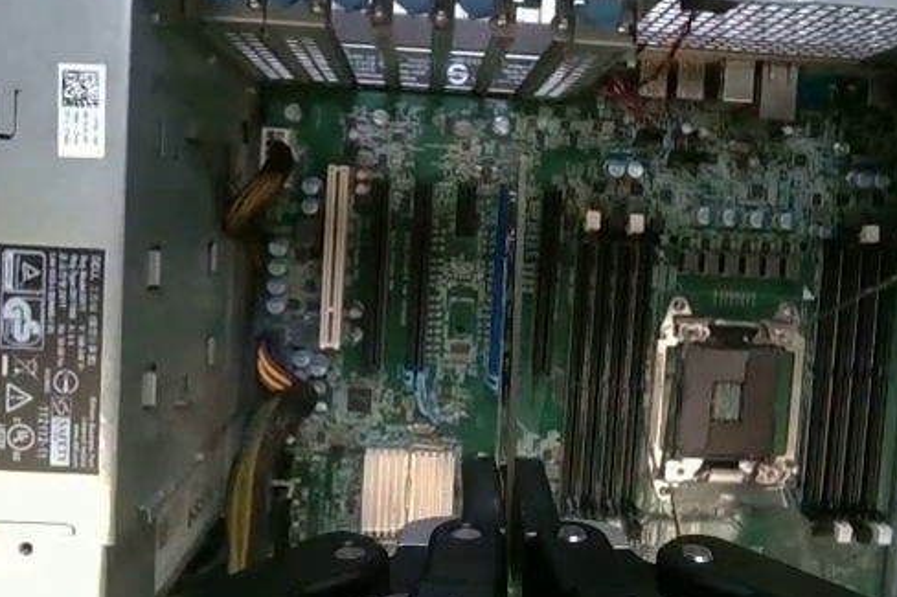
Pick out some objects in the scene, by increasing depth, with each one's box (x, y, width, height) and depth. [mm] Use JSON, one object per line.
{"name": "black RAM slot", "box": [364, 180, 28, 191], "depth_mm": 346}
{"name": "black RAM slot", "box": [454, 182, 24, 57], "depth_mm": 346}
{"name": "black RAM slot", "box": [404, 182, 30, 191], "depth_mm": 349}
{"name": "black RAM slot", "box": [531, 189, 31, 188], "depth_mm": 350}
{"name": "black RAM slot", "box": [561, 239, 35, 275], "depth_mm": 353}
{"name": "black RAM slot", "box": [581, 241, 35, 275], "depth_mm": 354}
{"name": "black RAM slot", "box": [619, 239, 34, 281], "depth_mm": 355}
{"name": "black RAM slot", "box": [603, 241, 31, 277], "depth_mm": 356}
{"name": "black RAM slot", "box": [590, 239, 35, 279], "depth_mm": 356}
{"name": "black RAM slot", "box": [801, 242, 41, 278], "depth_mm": 358}
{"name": "black RAM slot", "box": [840, 246, 42, 270], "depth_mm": 362}
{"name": "black RAM slot", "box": [825, 250, 37, 266], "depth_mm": 362}

